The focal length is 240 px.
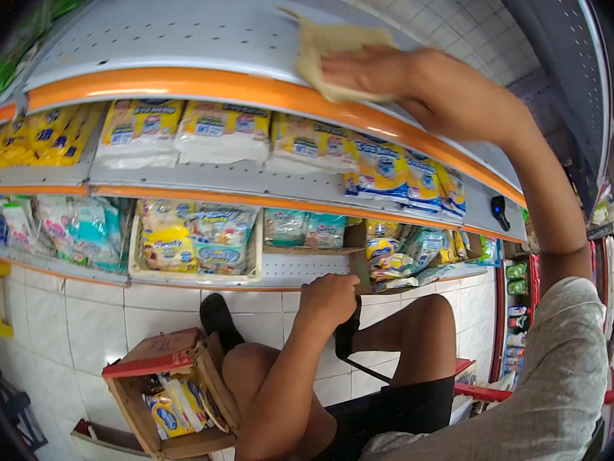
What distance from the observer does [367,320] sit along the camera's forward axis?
3.007 feet

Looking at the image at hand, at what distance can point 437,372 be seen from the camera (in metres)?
0.383

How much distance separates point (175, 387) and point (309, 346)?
426 millimetres

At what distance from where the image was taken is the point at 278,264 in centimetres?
69.3

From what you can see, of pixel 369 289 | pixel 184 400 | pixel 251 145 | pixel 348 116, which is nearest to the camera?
pixel 348 116

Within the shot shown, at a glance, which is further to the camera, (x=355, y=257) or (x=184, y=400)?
(x=355, y=257)

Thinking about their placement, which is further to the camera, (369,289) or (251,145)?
(369,289)

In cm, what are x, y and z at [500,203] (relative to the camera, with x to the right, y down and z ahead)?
(77.4, -11.0, 70.4)

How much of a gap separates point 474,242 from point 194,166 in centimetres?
121.3

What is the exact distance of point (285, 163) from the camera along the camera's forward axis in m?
0.388

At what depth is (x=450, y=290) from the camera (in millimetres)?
1259

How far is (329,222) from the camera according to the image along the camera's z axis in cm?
68.7

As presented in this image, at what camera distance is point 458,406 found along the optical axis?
0.684m

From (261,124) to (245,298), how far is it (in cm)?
112.8

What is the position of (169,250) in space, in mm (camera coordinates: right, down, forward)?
(-331, 48, 496)

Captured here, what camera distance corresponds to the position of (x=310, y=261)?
0.734 meters

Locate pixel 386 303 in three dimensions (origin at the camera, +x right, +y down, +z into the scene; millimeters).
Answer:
(369, 339, 1020)

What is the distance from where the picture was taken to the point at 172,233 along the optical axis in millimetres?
473

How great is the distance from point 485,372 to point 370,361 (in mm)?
1535

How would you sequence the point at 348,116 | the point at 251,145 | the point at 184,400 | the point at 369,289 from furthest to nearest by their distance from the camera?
the point at 369,289
the point at 184,400
the point at 251,145
the point at 348,116

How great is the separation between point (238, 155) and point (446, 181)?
1.616 ft

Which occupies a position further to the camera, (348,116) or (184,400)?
(184,400)

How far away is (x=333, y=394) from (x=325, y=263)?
1.881 ft
